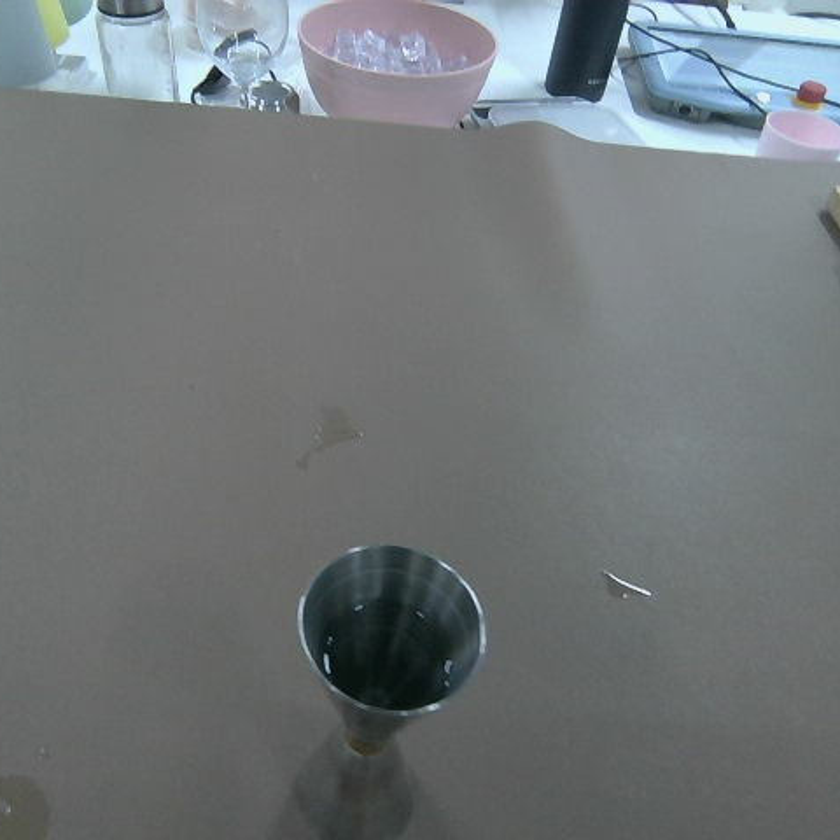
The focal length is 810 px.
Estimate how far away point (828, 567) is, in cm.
37.5
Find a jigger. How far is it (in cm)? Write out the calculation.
Pixel: (391, 622)
Endpoints: (335, 560), (438, 708)
Size in pixels = sqrt((438 - 335)^2 + (708 - 560)^2) = 180 px
True size: about 4.8 cm
Distance from the camera = focal length * true size / size in pixels = 810 * 4.8 / 180 = 21.6 cm
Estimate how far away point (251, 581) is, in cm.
34.5
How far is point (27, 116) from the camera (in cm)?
60.7
